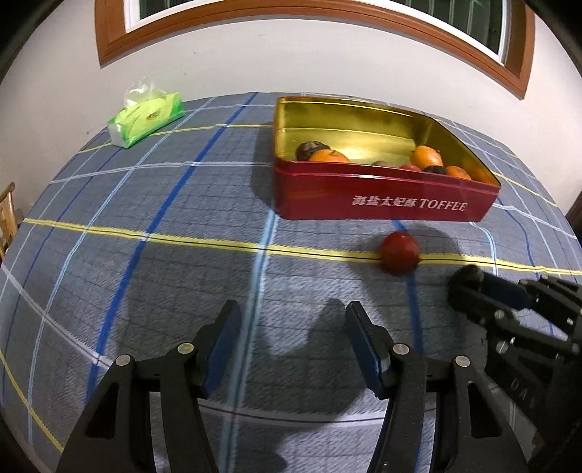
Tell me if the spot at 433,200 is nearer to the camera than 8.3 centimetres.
no
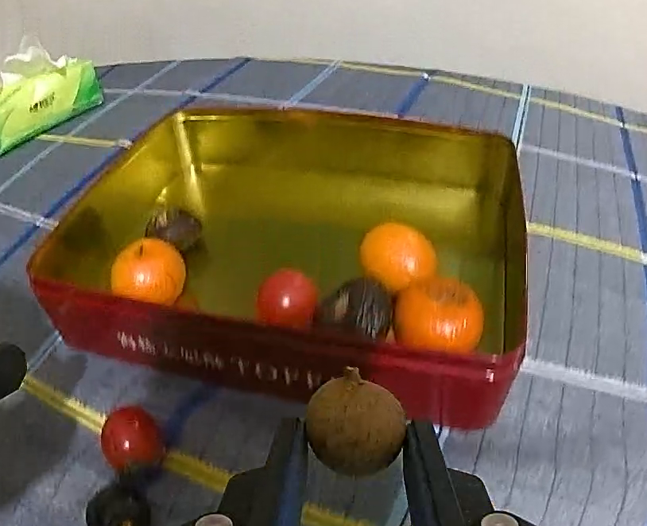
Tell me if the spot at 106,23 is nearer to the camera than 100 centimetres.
yes
